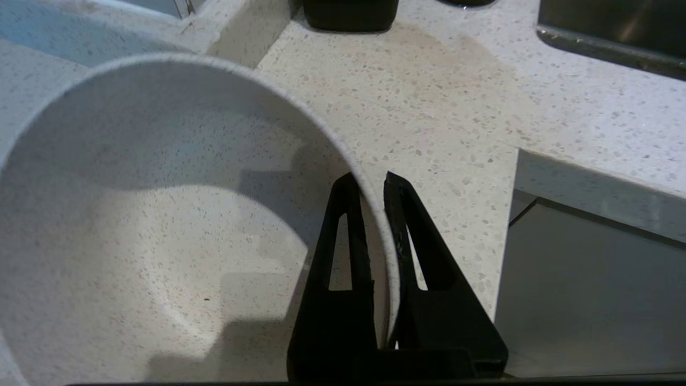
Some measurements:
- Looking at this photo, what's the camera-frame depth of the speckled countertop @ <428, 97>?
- Maybe 0.22 m.
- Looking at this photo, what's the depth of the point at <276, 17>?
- Maybe 0.23 m.
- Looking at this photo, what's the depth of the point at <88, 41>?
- Maybe 0.20 m.
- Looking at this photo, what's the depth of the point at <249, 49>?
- Maybe 0.22 m.
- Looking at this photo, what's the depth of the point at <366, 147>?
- Maybe 0.20 m.
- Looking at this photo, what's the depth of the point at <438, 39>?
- Maybe 0.25 m.
